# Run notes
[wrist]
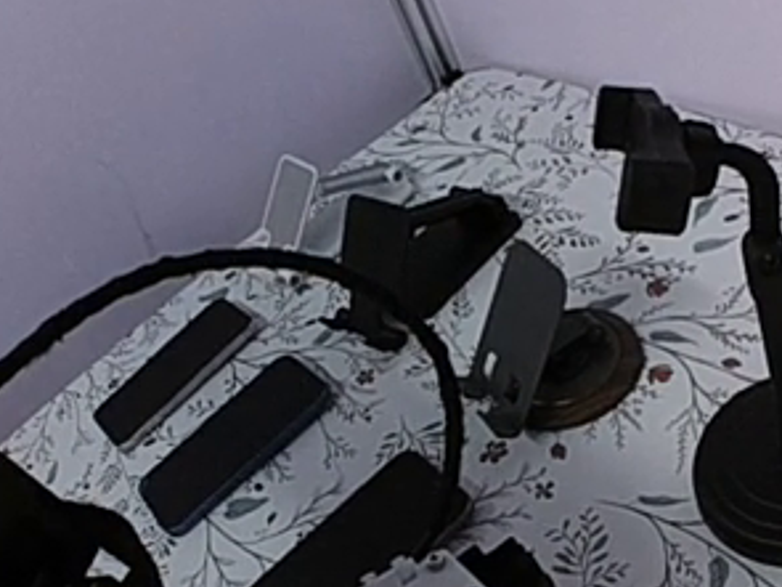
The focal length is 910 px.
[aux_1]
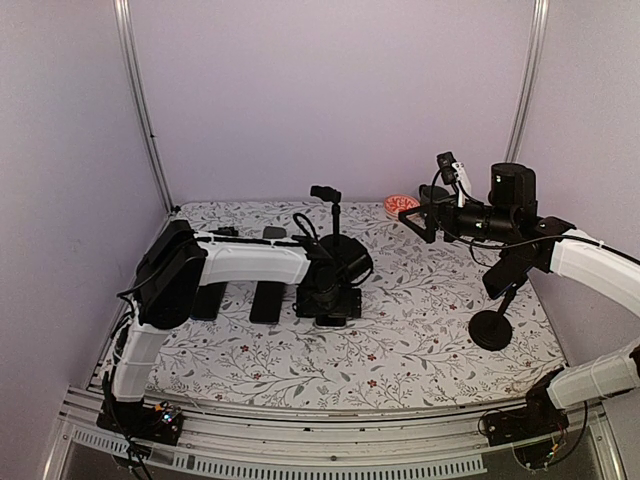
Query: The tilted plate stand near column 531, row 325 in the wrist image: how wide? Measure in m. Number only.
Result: 0.088
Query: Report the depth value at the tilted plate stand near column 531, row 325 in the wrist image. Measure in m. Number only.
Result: 0.499
